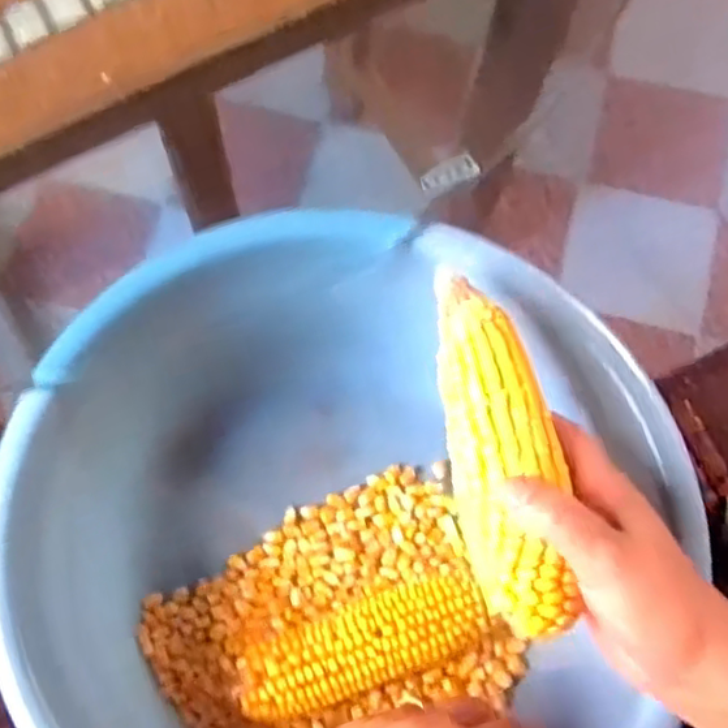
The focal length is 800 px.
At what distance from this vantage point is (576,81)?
46.46 inches

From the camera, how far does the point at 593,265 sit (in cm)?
115.5

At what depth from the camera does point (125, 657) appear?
0.426 m

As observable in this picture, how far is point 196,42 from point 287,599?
340mm

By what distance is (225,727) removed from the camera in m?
0.449

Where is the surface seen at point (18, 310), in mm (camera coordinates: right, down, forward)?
(-491, -74, 1079)

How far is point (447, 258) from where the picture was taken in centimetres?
44.2

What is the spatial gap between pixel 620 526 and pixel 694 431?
0.983 ft

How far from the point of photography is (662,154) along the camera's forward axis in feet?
3.860

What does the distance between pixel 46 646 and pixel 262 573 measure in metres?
0.143

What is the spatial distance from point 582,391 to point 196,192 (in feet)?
1.005

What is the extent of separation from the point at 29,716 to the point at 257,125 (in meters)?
0.997

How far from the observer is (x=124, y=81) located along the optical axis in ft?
1.508

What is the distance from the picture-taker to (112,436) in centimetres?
44.0

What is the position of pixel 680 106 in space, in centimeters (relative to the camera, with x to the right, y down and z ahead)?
(42.3, -35.0, 115.5)

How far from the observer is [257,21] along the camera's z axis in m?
0.485

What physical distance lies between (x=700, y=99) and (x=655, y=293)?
0.272 metres

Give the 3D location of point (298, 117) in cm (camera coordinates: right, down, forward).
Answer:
(-10.5, -36.8, 120.8)
